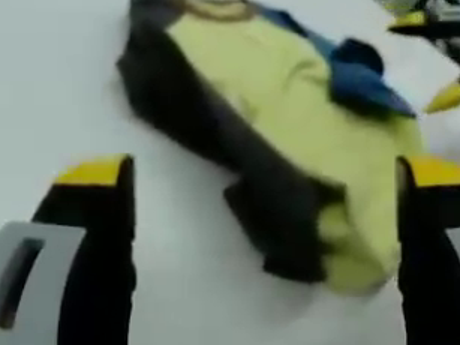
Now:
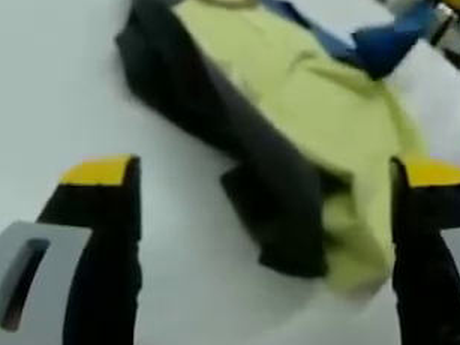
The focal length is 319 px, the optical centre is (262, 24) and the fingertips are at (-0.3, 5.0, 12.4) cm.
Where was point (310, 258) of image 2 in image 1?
[310, 265]
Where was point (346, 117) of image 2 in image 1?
[343, 126]
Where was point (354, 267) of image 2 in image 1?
[352, 272]
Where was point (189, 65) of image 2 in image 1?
[187, 83]
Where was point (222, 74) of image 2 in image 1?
[219, 90]
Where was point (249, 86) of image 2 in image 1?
[246, 100]
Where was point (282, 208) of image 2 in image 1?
[280, 219]
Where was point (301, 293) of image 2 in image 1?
[303, 297]
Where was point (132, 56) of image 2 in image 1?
[133, 78]
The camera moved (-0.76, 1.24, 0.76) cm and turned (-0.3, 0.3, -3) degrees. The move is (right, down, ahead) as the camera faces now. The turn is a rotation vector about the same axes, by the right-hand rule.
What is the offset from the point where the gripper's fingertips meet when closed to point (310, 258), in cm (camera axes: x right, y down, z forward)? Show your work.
Match in image 1: (310, 265)
Lens distortion: too large to triangulate
Depth by eye ≈ 14.7 cm
Right of the camera ≈ 2.8 cm
Down from the camera ≈ 13.6 cm
Offset = (right, down, depth) − fingertips = (2.8, 13.6, 14.7) − (-0.3, 5.0, 12.4) = (3.1, 8.6, 2.3) cm
Between the fingers? no
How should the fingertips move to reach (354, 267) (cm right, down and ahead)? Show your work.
Match in image 1: (352, 272)
Lens distortion: too large to triangulate
Depth by eye ≈ 15.3 cm
Right of the camera ≈ 5.8 cm
Down from the camera ≈ 15.5 cm
Offset = (right, down, depth) − fingertips = (5.8, 15.5, 15.3) − (-0.3, 5.0, 12.4) = (6.1, 10.5, 2.9) cm
Between the fingers? no
